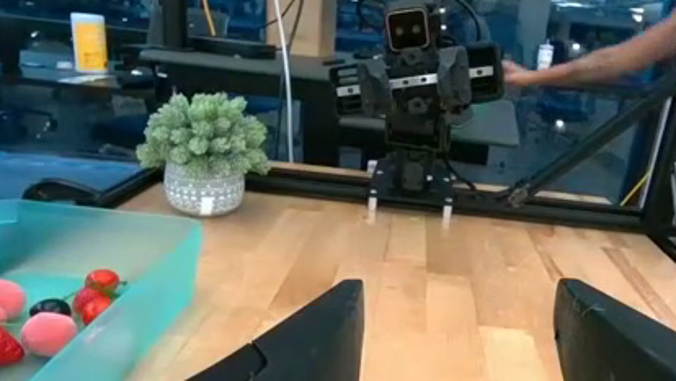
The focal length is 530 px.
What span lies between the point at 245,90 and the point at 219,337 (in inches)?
30.96

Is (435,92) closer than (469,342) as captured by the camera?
No

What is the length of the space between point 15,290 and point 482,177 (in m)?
0.81

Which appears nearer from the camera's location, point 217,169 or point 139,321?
point 139,321

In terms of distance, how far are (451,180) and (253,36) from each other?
748 millimetres

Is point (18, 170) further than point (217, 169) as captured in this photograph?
Yes

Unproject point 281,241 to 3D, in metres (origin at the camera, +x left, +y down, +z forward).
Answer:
(0.062, 0.059, 0.621)

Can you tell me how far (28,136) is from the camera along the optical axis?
12.145 feet

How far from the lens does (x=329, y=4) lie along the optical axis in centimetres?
135.4

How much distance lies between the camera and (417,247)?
62.8cm

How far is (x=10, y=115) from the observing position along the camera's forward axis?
12.097ft

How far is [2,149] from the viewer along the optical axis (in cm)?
378.0

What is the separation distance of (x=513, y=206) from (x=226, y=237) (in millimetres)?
403

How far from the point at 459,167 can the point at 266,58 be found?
0.51 m

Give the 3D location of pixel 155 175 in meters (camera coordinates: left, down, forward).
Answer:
(0.251, -0.019, 0.788)

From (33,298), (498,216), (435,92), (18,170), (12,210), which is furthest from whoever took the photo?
(18,170)

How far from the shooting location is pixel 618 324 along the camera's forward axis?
0.07 m

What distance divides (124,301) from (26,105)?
12.397ft

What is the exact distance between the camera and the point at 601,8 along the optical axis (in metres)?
2.11

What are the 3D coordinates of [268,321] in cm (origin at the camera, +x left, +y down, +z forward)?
(5.7, 11.1, 45.7)

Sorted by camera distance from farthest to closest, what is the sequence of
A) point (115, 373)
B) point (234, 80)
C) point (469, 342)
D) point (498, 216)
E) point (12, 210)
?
point (234, 80) > point (498, 216) > point (12, 210) > point (469, 342) > point (115, 373)

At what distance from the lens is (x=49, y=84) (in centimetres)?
221.0

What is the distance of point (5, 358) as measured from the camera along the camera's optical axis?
1.251 ft
